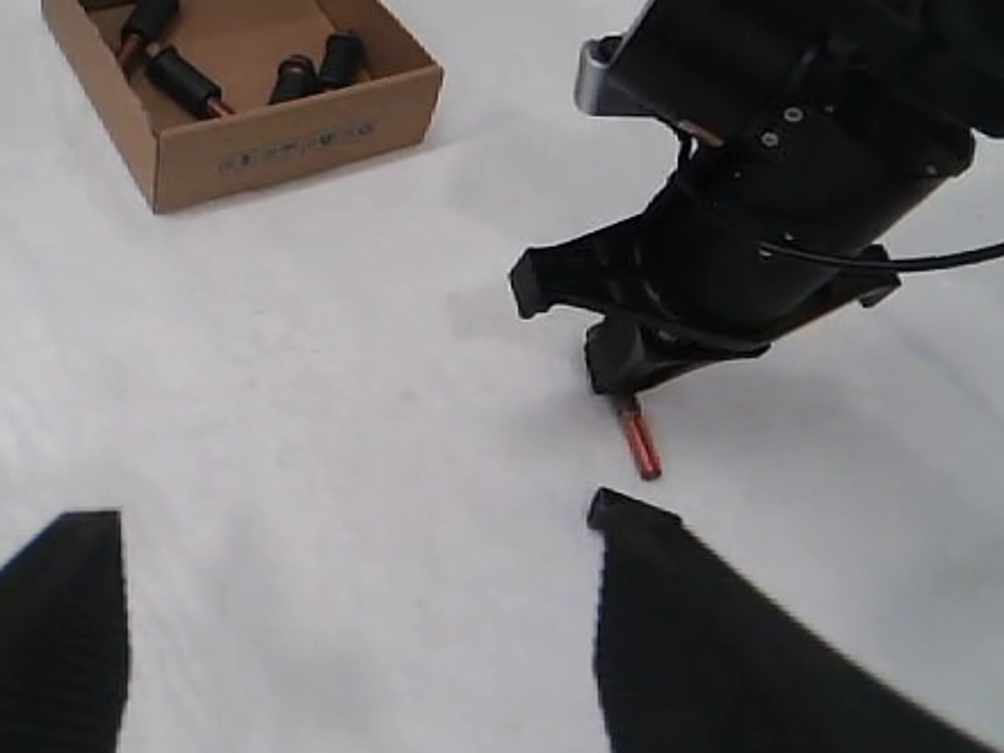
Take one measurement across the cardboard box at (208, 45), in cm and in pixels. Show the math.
True span ≈ 15.5 cm
Endpoints: (81, 78), (380, 2)
Span in the image = sqrt((380 - 81)^2 + (78 - 2)^2) = 309 px
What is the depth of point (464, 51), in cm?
63.2
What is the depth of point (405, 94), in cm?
53.9
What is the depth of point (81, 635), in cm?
9.1
